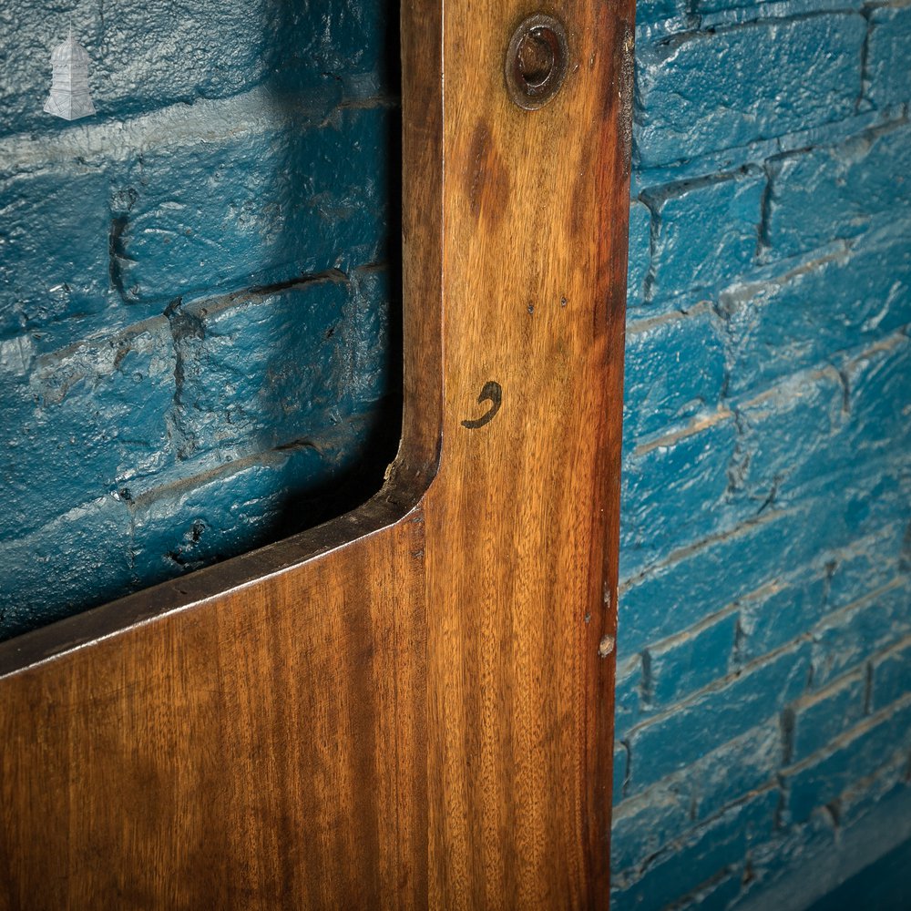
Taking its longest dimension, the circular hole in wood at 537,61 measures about 4.1 cm.
